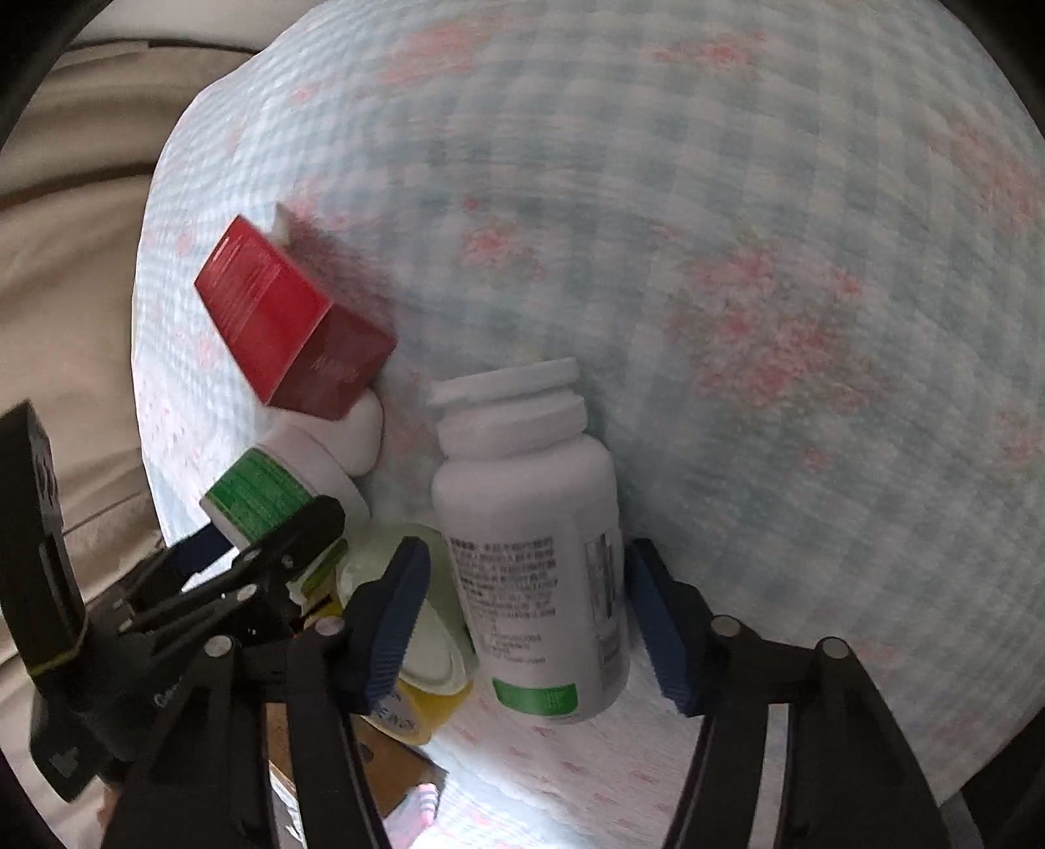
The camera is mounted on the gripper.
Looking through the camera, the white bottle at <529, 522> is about 8.7 cm away.
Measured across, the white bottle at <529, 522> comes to 4.3 cm.
